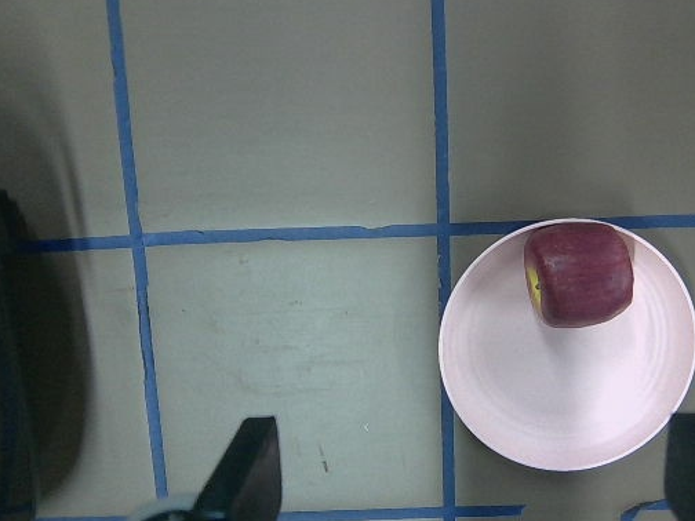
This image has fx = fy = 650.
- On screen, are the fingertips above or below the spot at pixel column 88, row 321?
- Below
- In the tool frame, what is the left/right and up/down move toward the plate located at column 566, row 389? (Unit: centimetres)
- Right: 9.5 centimetres; down: 12.7 centimetres
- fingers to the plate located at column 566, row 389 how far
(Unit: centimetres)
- Approx. 38.2 centimetres
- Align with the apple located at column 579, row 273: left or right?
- Right
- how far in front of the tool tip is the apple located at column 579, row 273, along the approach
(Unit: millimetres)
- Approx. 276 millimetres
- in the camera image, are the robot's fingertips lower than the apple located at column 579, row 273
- Yes
